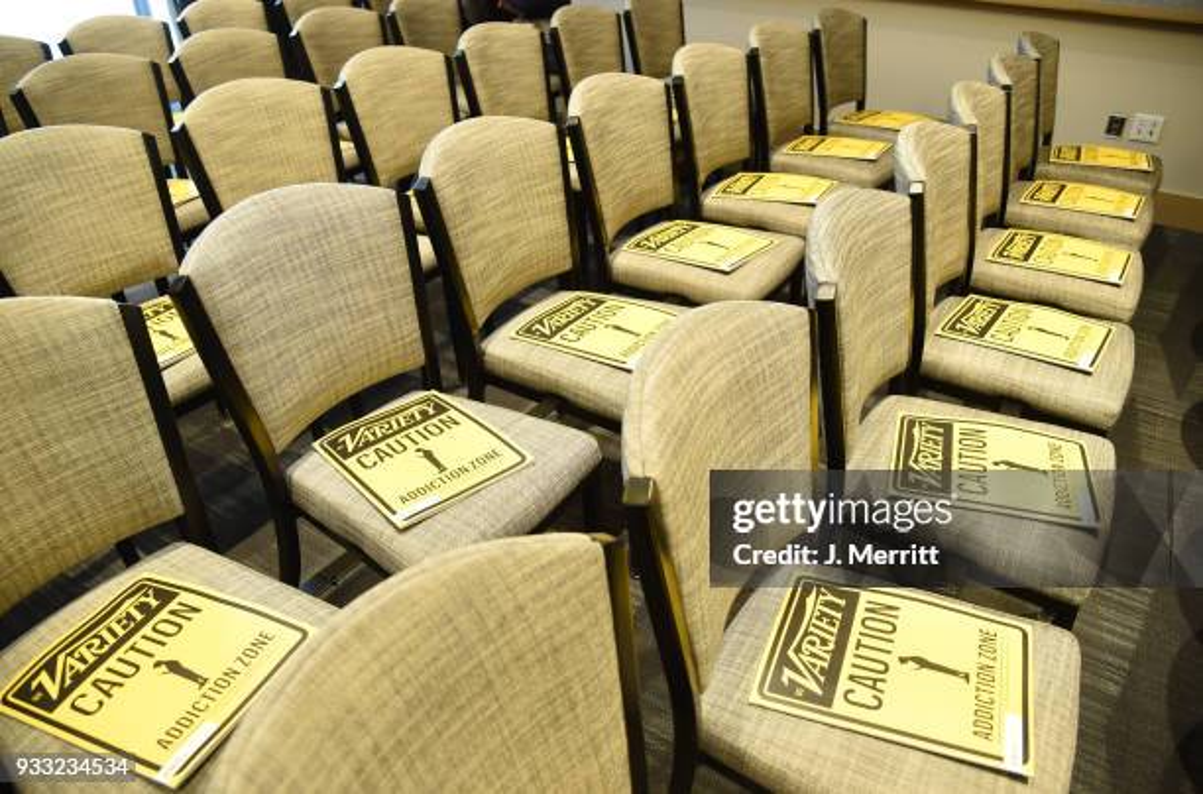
direct distance the tan upholstered chair at (447, 680)–the laminated yellow card at (903, 671) ... 0.61 meters
the laminated yellow card at (903, 671) maximum length ... 0.32 meters
the chair seat cushion at (466, 513) span ... 0.43 meters
more remote of the tan upholstered chair at (447, 680) and the laminated yellow card at (903, 671) ... the laminated yellow card
